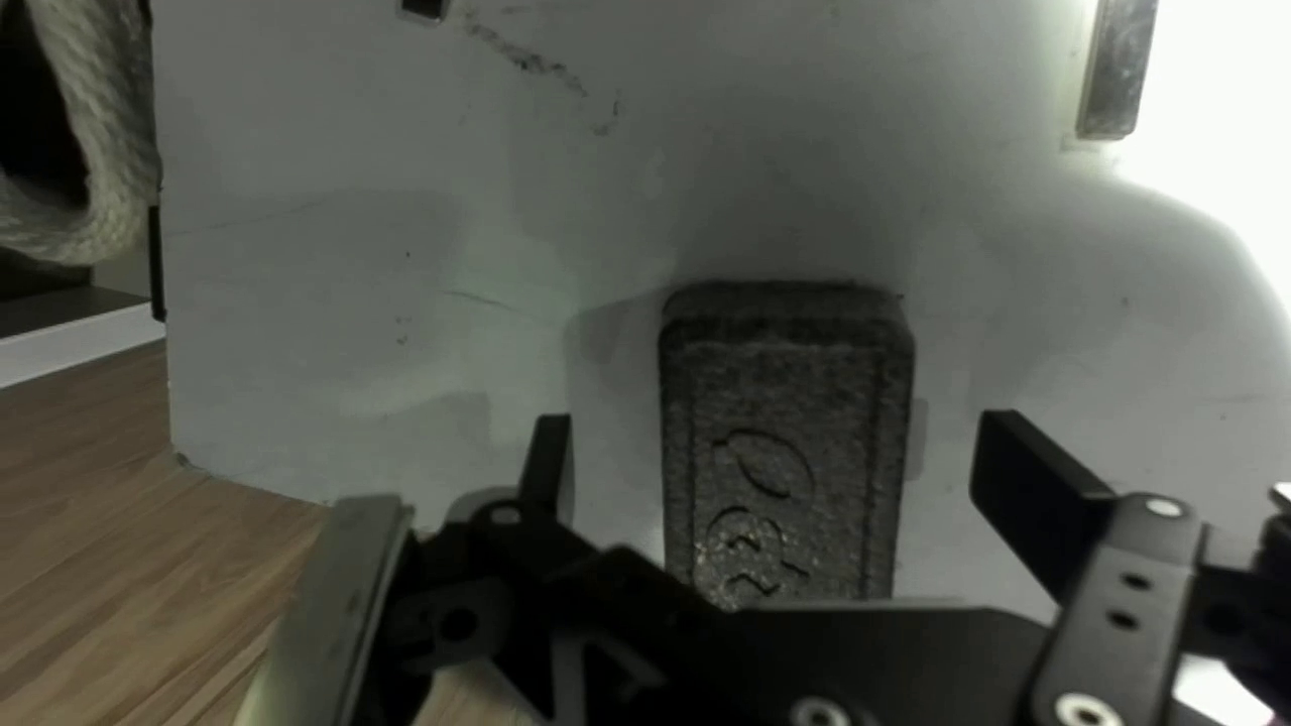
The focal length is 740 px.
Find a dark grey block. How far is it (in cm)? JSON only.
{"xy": [787, 394], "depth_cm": 14.3}
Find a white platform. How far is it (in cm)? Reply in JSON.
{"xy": [333, 304], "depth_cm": 18.8}
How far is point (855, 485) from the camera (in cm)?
14.5
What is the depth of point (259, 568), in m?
0.572
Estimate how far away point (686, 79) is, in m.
0.157
